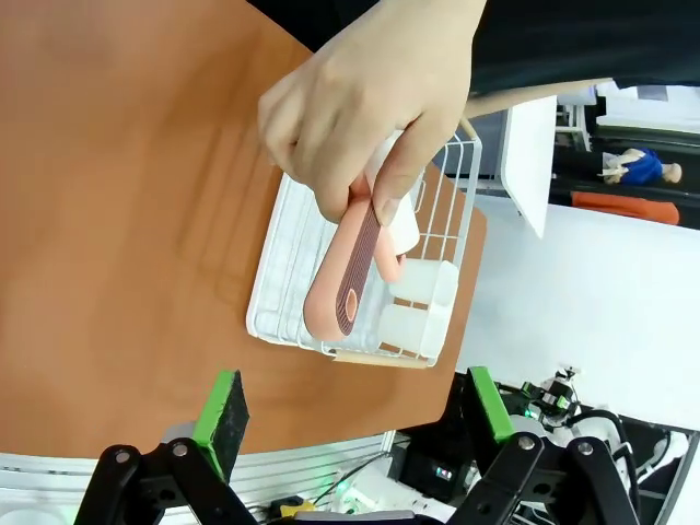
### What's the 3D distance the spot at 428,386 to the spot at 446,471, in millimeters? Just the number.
1987

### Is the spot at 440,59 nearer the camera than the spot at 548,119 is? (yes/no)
Yes.

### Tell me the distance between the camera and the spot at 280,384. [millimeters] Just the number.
567

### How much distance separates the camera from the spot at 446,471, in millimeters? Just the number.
2494

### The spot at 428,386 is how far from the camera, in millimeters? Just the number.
944

